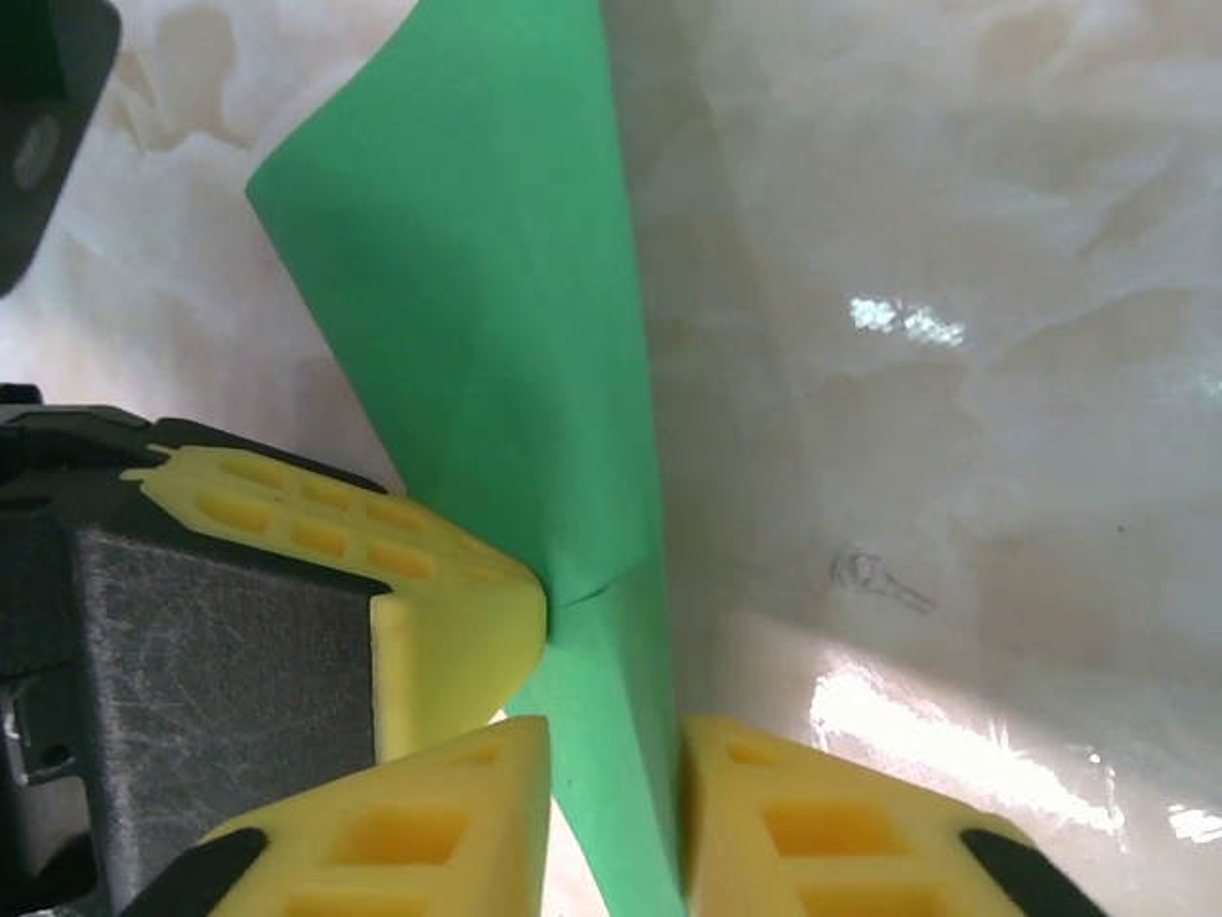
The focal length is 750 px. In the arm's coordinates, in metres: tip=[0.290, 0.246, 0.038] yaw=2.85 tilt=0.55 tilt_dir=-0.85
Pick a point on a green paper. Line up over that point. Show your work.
Green paper: pixel (443, 211)
Going straight down, the gripper lands at: (700, 662)
Offset right in the image ≈ -0.043 m
Offset up in the image ≈ 0.072 m
Image right, in the arm's axes = (cos(yaw), sin(yaw)) = (cos(2.85), sin(2.85)) = (-0.958, 0.287)
Image up, in the arm's axes = (-sin(yaw), cos(yaw)) = (-0.287, -0.958)
Move = offset right × image right + offset up × image up = -0.043 × (-0.958, 0.287) + 0.072 × (-0.287, -0.958) = (0.021, -0.081) m
Target = tip + move = (0.290, 0.246) + (0.021, -0.081) = (0.311, 0.165) m
Distance to move = √(0.021² + (-0.081)²) = 0.084 m
Lined up already (within 0.02 m)? 0.084 ≥ 0.02, so no
